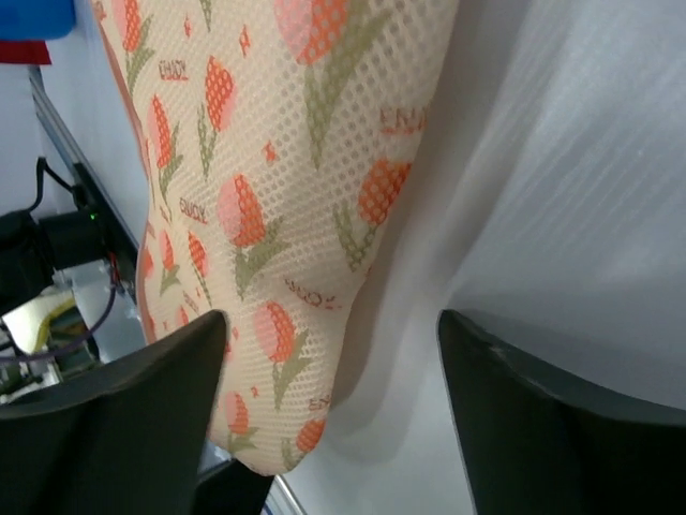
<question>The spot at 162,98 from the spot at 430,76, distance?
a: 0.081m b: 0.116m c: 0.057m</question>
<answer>b: 0.116m</answer>
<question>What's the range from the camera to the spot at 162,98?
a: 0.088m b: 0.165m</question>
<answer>b: 0.165m</answer>
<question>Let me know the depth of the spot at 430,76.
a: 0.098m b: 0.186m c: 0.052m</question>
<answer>a: 0.098m</answer>
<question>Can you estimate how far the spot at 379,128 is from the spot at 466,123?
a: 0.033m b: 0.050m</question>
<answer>a: 0.033m</answer>
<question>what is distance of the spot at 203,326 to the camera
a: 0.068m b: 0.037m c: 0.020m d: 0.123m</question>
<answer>d: 0.123m</answer>
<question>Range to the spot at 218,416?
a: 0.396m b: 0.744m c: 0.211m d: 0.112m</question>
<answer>c: 0.211m</answer>
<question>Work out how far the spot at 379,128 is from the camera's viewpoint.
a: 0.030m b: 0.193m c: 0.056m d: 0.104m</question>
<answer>d: 0.104m</answer>
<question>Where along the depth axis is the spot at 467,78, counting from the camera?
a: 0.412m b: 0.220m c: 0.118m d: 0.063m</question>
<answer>c: 0.118m</answer>
